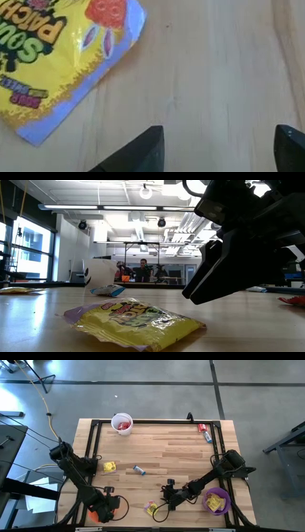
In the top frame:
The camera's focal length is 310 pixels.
Which side of the fingers is the yellow packet near column 37, row 38 on, and how far over? -> Something like 0.075 m left.
Homework: in the wrist camera image, how far above or below the gripper axis is the yellow packet near column 37, row 38? -> You need 0.029 m up.
tcp to the yellow packet near column 37, row 38 along the approach axis, how far -> About 0.028 m, forward only.
